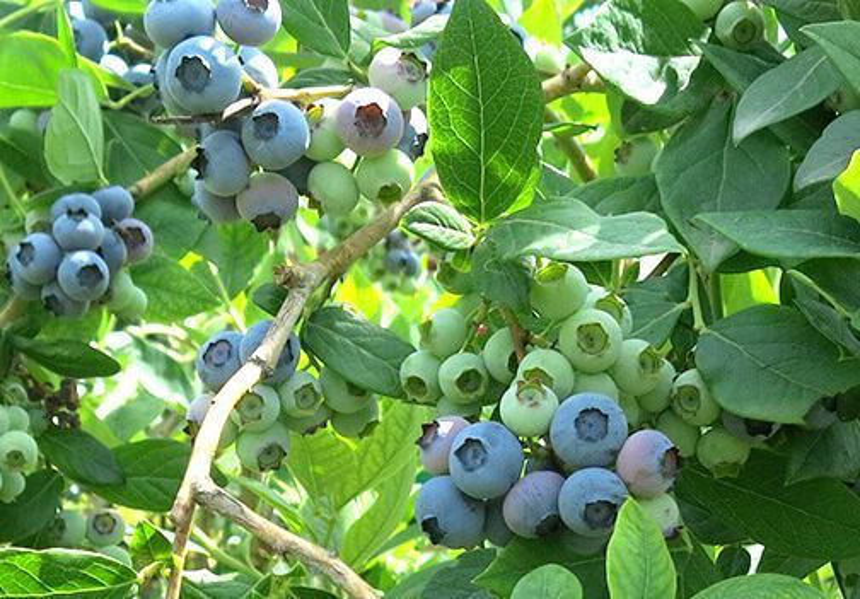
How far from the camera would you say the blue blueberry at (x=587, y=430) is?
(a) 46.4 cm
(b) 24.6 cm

a

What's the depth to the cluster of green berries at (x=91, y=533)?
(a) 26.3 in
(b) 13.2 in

a

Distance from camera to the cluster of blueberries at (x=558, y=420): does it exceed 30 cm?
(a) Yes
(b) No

a

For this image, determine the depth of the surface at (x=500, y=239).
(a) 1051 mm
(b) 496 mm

b

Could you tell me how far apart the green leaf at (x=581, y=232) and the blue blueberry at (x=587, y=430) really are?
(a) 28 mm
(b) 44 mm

b

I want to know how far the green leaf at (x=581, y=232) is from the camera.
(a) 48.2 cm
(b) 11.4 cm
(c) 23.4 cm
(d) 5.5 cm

a

